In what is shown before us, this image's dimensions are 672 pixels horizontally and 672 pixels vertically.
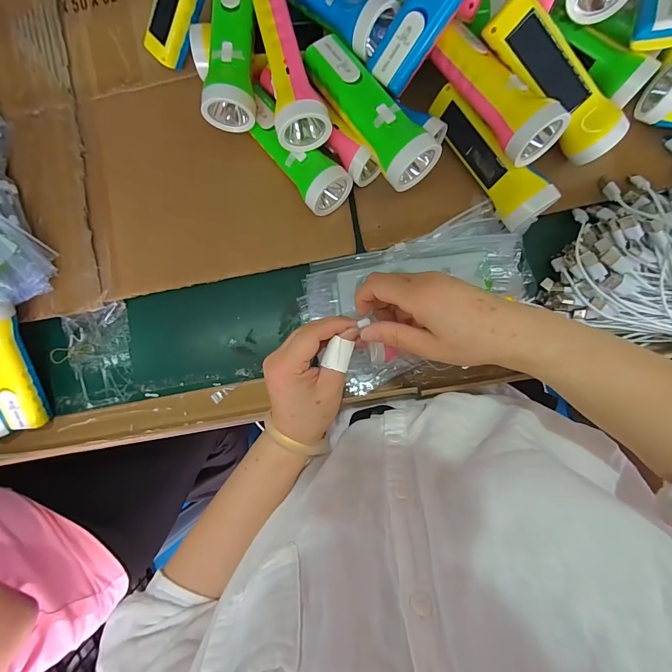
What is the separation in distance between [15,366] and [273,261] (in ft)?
1.095

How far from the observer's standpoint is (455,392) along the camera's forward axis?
0.375 metres

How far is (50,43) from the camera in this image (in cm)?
43.9

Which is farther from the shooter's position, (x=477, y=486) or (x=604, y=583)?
(x=477, y=486)

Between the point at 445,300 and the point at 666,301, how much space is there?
0.262 m

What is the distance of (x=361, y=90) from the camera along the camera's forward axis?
335mm

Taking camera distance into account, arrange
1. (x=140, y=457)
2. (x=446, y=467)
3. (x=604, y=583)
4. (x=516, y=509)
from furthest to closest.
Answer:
(x=140, y=457) → (x=446, y=467) → (x=516, y=509) → (x=604, y=583)

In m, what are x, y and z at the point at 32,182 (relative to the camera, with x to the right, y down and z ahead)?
(-0.377, -0.192, 0.445)

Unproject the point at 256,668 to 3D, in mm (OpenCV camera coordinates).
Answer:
(-43, 182, 198)

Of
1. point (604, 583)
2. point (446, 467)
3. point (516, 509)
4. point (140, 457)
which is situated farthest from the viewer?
point (140, 457)

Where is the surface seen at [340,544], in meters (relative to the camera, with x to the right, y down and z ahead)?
(0.003, 0.137, 0.237)

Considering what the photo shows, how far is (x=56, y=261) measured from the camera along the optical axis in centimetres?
44.0

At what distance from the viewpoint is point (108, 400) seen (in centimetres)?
47.8

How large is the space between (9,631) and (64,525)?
227mm

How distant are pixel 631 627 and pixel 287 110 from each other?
0.421 metres

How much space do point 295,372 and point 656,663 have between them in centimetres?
24.7

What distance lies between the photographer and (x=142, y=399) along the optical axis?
473 mm

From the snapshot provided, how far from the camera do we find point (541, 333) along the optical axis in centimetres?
26.2

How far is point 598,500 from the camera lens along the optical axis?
234 millimetres

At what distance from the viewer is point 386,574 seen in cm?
21.7

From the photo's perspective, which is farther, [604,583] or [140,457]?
[140,457]

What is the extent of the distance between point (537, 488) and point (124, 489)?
30.24 inches

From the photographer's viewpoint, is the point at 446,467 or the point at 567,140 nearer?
the point at 446,467
